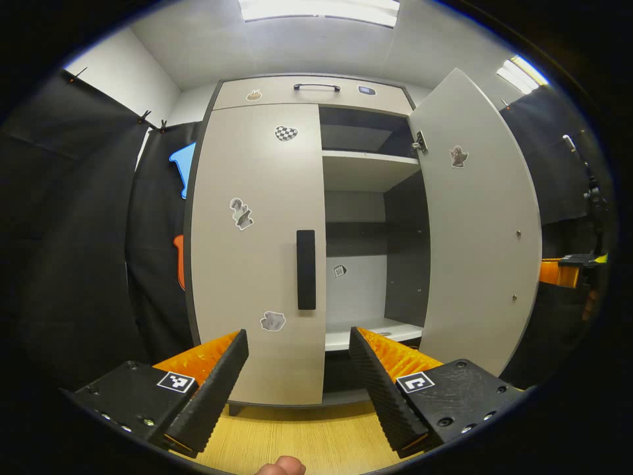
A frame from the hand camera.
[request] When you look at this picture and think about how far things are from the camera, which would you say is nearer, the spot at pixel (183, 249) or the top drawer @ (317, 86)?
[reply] The spot at pixel (183, 249).
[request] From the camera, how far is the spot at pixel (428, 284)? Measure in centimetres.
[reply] About 41.3 centimetres.
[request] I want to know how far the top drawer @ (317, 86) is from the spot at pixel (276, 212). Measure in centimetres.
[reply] About 37.6 centimetres.
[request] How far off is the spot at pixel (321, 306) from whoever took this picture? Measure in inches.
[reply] About 13.6 inches.
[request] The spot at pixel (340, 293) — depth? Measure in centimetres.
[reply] About 63.9 centimetres.
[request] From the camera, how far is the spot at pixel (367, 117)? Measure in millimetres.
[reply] About 431 millimetres.
